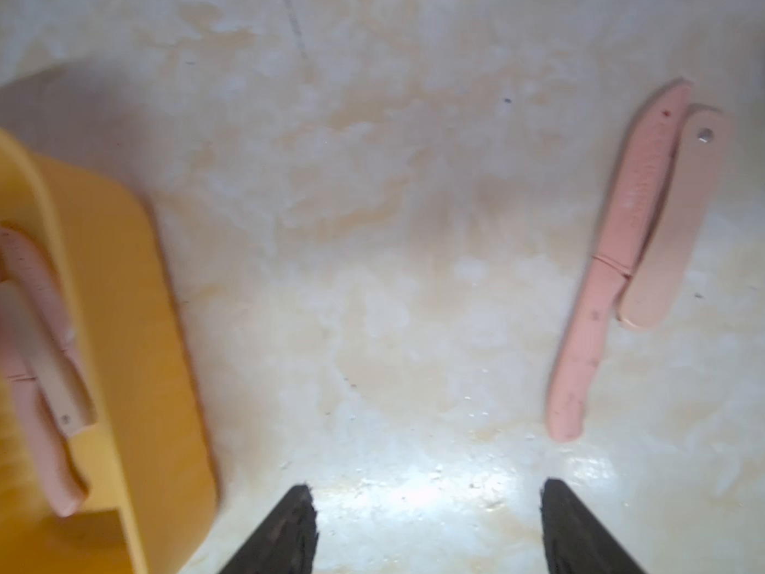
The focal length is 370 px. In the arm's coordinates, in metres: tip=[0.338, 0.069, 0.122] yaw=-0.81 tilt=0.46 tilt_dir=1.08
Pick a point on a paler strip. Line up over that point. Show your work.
Paler strip: pixel (674, 219)
Where the gripper would land: (453, 396)
Offset right in the picture ≈ 0.107 m
Offset up in the picture ≈ 0.088 m
Picture right, in the arm's axes = (cos(yaw), sin(yaw)) = (cos(-0.81), sin(-0.81)) = (0.689, -0.724)
Picture up, in the arm's axes = (-sin(yaw), cos(yaw)) = (0.724, 0.689)
Move = offset right · picture right + offset up · picture up = 0.107 · (0.689, -0.724) + 0.088 · (0.724, 0.689) = (0.137, -0.017) m
Goal = tip + move = (0.338, 0.069) + (0.137, -0.017) = (0.475, 0.052) m
Length of the move = √(0.137² + (-0.017)²) = 0.138 m
Lined up before the move (within 0.02 m)? 0.138 ≥ 0.02, so no
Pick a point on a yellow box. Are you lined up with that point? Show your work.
Yellow box: pixel (160, 345)
Where the gripper would land: (453, 396)
Offset right in the picture ≈ -0.164 m
Offset up in the picture ≈ 0.025 m
Picture right, in the arm's axes = (cos(yaw), sin(yaw)) = (cos(-0.81), sin(-0.81)) = (0.689, -0.724)
Picture up, in the arm's axes = (-sin(yaw), cos(yaw)) = (0.724, 0.689)
Move = offset right · picture right + offset up · picture up = -0.164 · (0.689, -0.724) + 0.025 · (0.724, 0.689) = (-0.095, 0.136) m
Goal = tip + move = (0.338, 0.069) + (-0.095, 0.136) = (0.243, 0.205) m
Length of the move = √((-0.095)² + 0.136²) = 0.166 m
Lined up (within 0.02 m)? 0.166 ≥ 0.02, so no
